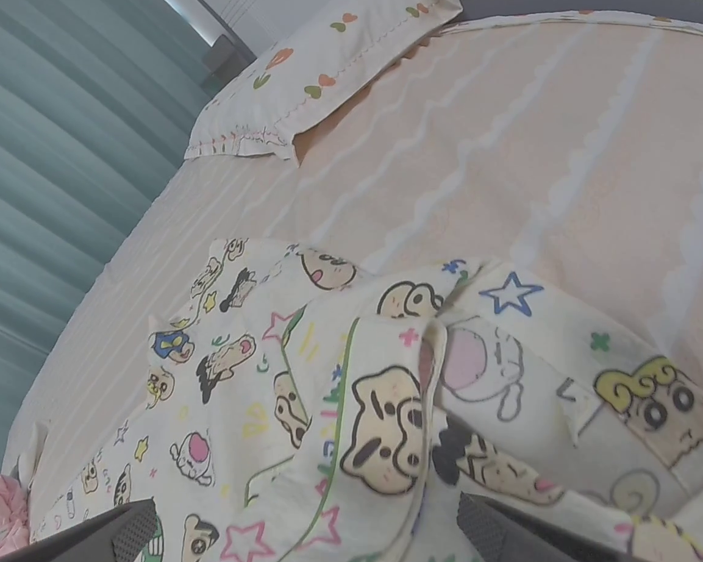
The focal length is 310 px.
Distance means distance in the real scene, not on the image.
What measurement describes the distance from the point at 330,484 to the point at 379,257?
0.456 feet

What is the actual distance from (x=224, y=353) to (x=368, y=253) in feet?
0.415

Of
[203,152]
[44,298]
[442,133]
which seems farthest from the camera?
[44,298]

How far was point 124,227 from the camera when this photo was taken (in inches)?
48.82

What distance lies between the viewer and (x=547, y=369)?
109 millimetres

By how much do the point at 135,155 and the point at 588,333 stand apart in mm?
1610

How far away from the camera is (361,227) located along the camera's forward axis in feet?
0.786

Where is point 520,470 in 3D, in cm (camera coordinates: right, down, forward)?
(5.6, 5.6, 8.4)

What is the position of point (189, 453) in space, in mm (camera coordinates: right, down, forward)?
(-111, 118, 179)

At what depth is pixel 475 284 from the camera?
0.145 metres

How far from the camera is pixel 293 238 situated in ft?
0.918

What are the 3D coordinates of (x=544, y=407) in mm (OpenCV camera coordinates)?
(72, 42, 102)

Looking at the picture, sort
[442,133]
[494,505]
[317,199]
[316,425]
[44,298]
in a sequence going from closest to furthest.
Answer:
[494,505] < [316,425] < [442,133] < [317,199] < [44,298]

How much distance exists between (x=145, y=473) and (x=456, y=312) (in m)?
0.257

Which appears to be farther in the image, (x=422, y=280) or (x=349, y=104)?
(x=349, y=104)

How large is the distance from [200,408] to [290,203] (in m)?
0.218

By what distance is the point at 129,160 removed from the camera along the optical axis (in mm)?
1183

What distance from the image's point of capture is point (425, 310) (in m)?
0.145

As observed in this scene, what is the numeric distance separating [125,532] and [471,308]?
15.1 centimetres

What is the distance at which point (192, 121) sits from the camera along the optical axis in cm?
132.9

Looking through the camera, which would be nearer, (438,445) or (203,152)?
(438,445)

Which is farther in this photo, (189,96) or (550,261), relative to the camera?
(189,96)

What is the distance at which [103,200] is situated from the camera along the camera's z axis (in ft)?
3.772
